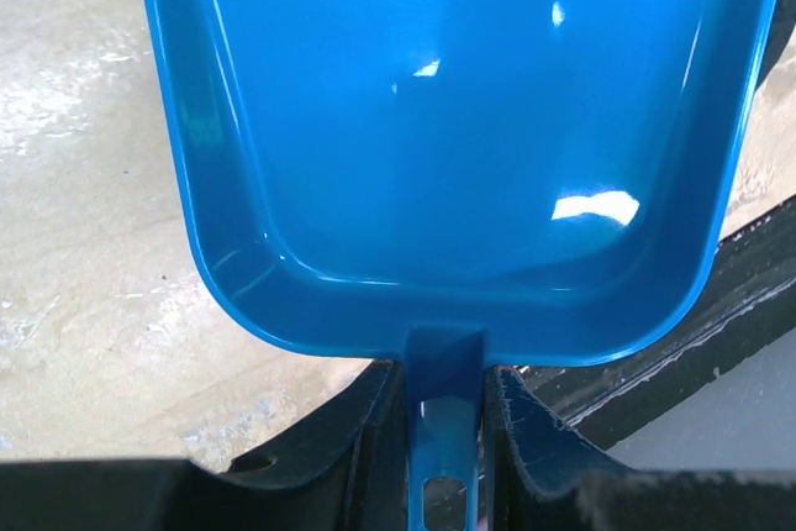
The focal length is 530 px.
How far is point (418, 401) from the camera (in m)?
0.134
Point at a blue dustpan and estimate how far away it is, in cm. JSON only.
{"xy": [457, 130], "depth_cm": 12.4}
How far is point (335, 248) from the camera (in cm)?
13.7
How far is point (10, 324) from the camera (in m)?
0.235
